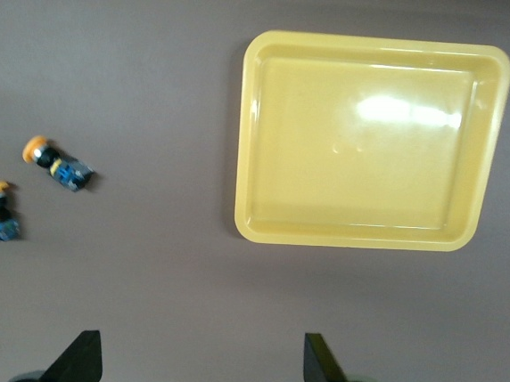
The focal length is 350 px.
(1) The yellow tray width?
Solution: 334 millimetres.
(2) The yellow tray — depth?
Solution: 463 millimetres.
